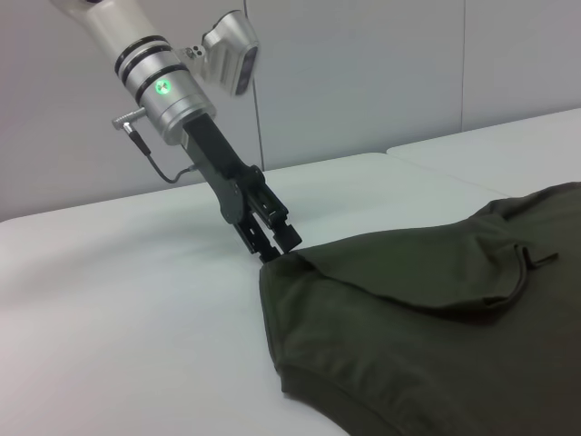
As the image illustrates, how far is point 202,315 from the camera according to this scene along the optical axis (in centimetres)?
47.3

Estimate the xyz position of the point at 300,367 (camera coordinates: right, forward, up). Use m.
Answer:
(0.003, 0.370, -0.100)

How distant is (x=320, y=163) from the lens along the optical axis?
912mm

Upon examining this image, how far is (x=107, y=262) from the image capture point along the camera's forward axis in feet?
1.952

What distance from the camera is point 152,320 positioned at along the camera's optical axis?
474 millimetres

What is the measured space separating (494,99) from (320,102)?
361 mm

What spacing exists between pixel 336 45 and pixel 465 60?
0.259 metres

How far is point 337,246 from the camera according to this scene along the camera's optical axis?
1.815 ft

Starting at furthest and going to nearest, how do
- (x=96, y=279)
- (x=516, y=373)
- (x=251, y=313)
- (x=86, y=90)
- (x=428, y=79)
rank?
(x=428, y=79) > (x=86, y=90) > (x=96, y=279) > (x=251, y=313) > (x=516, y=373)

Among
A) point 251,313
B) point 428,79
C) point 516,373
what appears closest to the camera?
point 516,373

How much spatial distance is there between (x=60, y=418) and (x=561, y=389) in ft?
1.034

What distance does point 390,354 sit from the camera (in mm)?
372

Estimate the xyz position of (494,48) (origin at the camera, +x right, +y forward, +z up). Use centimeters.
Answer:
(35.8, 100.3, 30.9)

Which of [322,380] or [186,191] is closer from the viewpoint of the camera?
[322,380]

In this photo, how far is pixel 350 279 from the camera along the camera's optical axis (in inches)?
19.13

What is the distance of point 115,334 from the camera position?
17.94 inches

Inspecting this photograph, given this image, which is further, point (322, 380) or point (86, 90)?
point (86, 90)

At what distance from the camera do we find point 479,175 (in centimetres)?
77.1

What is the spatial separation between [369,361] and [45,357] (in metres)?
0.252

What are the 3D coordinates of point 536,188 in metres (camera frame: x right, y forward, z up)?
(0.305, 0.701, 0.039)

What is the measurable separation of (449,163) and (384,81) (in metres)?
0.196

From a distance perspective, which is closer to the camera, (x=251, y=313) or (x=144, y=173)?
(x=251, y=313)

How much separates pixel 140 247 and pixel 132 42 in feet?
0.758
